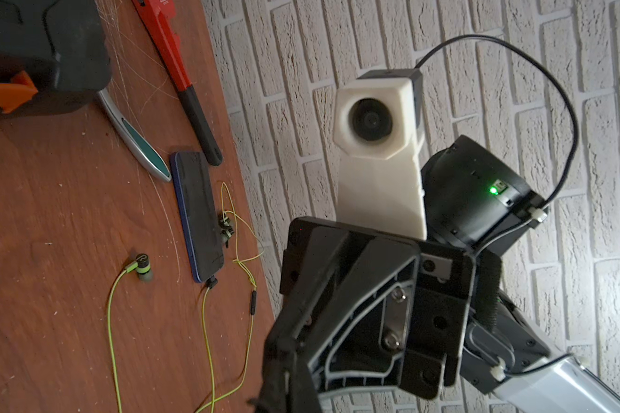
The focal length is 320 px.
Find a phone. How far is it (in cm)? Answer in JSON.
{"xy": [191, 177], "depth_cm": 37.1}
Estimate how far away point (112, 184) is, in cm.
26.8
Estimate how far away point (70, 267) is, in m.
0.220
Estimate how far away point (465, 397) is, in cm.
64.6
